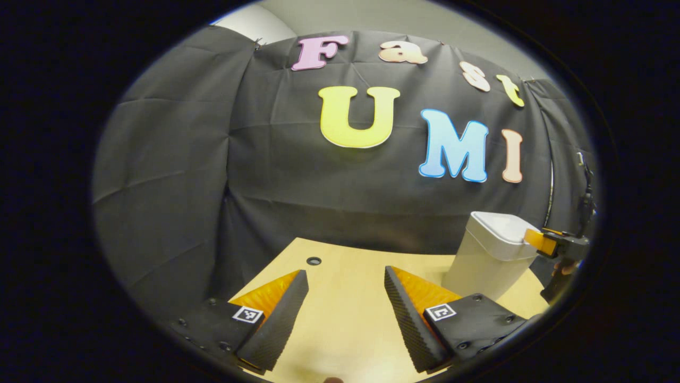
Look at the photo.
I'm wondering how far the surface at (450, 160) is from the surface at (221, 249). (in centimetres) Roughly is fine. 137 cm
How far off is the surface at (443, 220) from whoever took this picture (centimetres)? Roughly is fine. 70 cm
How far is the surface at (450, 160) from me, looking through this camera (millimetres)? 633 mm
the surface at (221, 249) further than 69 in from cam No
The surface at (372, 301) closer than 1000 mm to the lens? Yes
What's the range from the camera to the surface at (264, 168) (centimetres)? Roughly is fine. 77 cm
